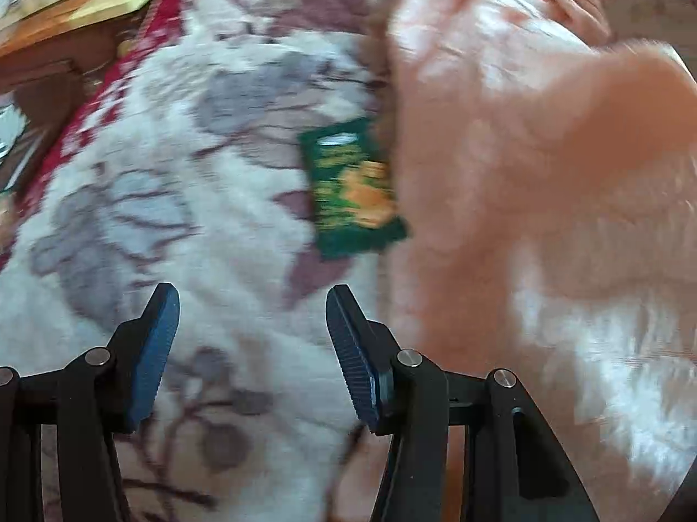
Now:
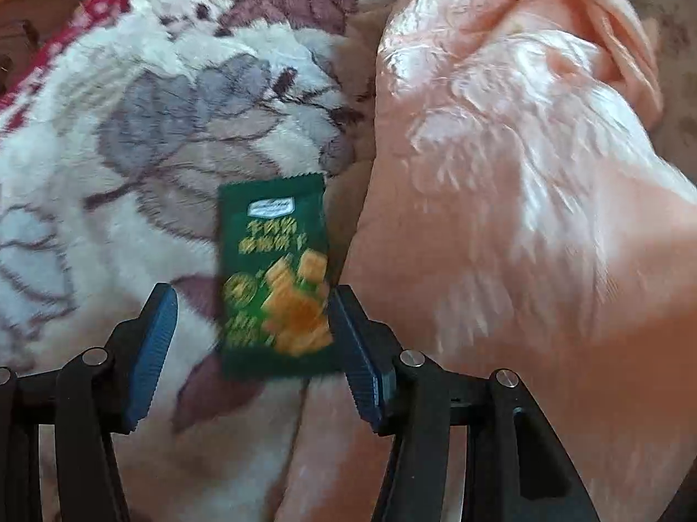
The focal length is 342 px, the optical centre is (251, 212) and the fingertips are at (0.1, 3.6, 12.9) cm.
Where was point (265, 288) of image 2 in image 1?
[343, 187]
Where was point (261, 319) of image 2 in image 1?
[343, 205]
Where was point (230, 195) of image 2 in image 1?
[305, 138]
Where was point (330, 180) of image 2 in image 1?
[372, 123]
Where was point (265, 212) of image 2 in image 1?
[332, 142]
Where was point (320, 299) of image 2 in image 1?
[384, 188]
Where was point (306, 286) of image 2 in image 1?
[373, 181]
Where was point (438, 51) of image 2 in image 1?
[428, 28]
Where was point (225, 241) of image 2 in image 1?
[308, 166]
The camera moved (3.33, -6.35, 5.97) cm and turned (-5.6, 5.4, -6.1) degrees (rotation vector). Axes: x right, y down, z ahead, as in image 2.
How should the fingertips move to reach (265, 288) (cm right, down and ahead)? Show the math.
Same point in image 1: (343, 187)
Lens distortion: small
Without the rotation = (343, 187) rotated by (5.6, -5.4, 6.1) degrees = (314, 162)
Disparity in y = 162 - 288 = -126 px
Pixels from centre = 162 - 212 = -50 px
Depth = (focal length * move down - pixels from centre * move ahead) / disparity = (342 * (-6.35) - (-50) * 5.97) / (-126) = (-2171.7 - (-298.5)) / (-126) = -1873.2 / (-126) = 14.9 cm
Right of the camera = (x - centre x) * depth / focal length = (265 - 251) * 14.9 / 342 = 0.6 cm
Down from the camera = (y - centre y) * depth / focal length = (288 - 212) * 14.9 / 342 = 3.3 cm
Offset = (right, down, depth) - fingertips = (0.6, 3.3, 14.9) - (0.1, 3.6, 12.9) = (0.5, -0.3, 2.0) cm
Is that point where the fingertips would close? no
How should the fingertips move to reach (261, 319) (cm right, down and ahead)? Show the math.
Same point in image 1: (343, 205)
Lens distortion: small
Without the rotation = (343, 205) rotated by (5.6, -5.4, 6.1) degrees = (312, 180)
Disparity in y = 180 - 319 = -139 px
Pixels from centre = 180 - 212 = -32 px
Depth = (focal length * move down - pixels from centre * move ahead) / disparity = (342 * (-6.35) - (-32) * 5.97) / (-139) = (-2171.7 - (-191.04)) / (-139) = -1980.66 / (-139) = 14.2 cm
Right of the camera ~ 0.4 cm
Down from the camera ~ 4.6 cm
Offset = (right, down, depth) - fingertips = (0.4, 4.6, 14.2) - (0.1, 3.6, 12.9) = (0.3, 1.0, 1.3) cm
Is that point where the fingertips would close? maybe
